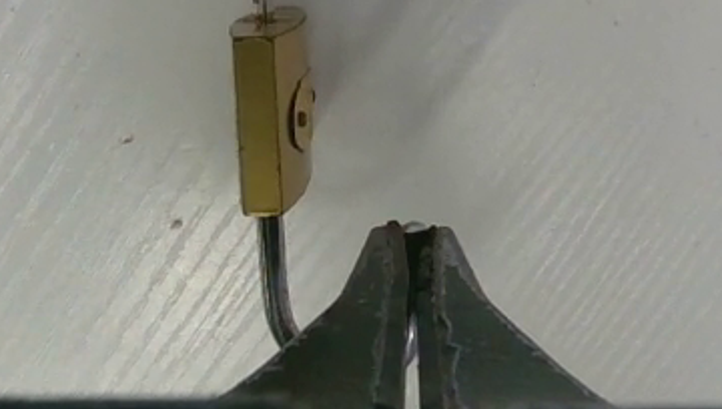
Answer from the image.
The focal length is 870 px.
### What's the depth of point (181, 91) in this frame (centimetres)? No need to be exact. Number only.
18

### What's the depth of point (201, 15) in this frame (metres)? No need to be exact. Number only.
0.17

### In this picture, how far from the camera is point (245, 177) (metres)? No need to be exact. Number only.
0.14

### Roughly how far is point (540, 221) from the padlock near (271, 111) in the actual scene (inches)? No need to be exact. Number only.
3

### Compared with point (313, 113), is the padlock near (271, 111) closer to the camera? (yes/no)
yes

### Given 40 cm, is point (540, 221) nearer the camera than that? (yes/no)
yes

